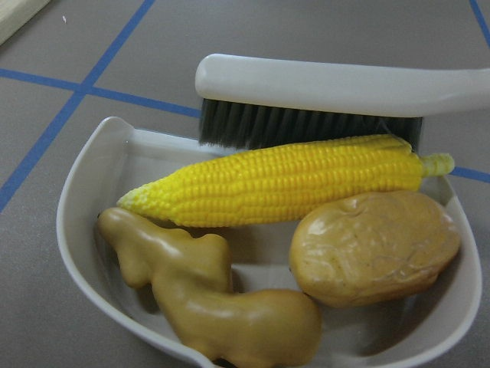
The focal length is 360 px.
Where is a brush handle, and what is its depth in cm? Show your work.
Pixel: (363, 90)
Edge pixels: (341, 112), (344, 65)
Size in pixels = √((344 - 341)² + (112 - 65)²) = 47 px
True size ≈ 2.6 cm
Distance = focal length · true size / size in pixels = 360 · 2.6 / 47 = 19.9 cm
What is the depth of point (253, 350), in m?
0.16
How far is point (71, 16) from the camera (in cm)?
35.7
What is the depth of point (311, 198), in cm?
20.2
